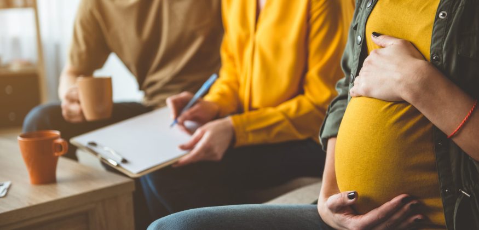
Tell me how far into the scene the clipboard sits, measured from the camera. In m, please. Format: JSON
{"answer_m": 1.50}
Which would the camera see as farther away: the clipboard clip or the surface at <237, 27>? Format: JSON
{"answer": "surface at <237, 27>"}
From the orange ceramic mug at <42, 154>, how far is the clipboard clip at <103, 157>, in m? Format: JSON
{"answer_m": 0.12}
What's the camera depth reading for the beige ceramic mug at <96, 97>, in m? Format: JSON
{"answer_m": 1.57}
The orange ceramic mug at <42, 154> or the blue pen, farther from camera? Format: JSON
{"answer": "blue pen"}
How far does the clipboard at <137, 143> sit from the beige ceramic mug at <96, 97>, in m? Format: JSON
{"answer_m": 0.16}
